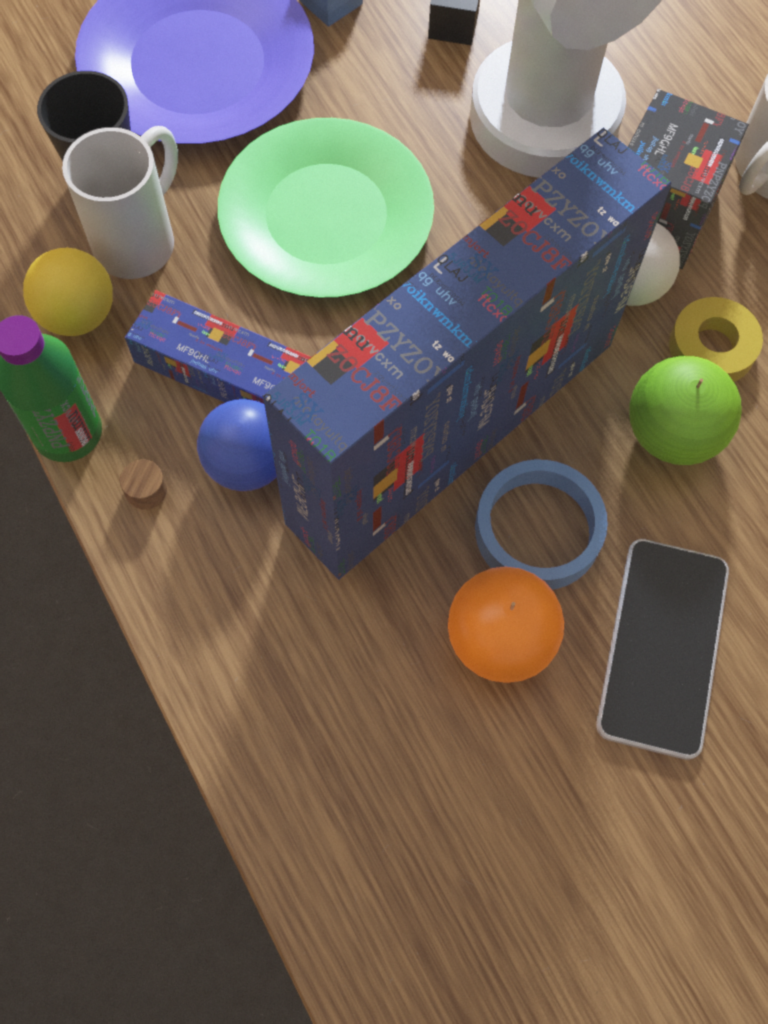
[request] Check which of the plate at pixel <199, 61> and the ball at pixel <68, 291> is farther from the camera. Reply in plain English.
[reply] Looks like the plate.
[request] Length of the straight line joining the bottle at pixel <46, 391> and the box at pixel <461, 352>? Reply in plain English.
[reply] It's about 0.292 meters.
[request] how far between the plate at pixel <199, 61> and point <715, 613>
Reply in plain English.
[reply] My estimate is 0.642 meters.
